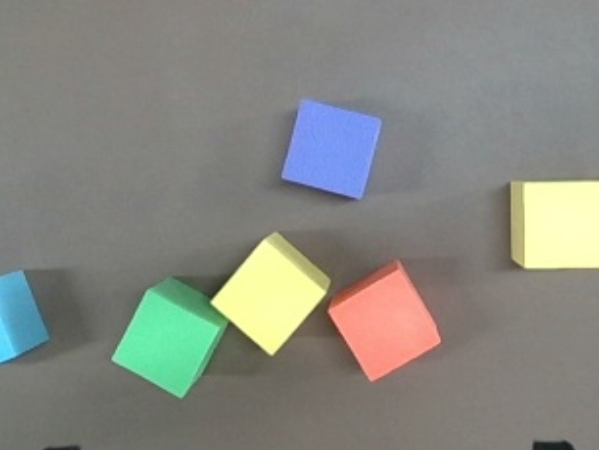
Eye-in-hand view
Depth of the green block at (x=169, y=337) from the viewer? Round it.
approximately 57cm
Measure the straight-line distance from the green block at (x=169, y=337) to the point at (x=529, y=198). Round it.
approximately 28cm
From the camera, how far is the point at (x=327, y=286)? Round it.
approximately 58cm
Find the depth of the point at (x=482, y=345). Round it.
approximately 60cm
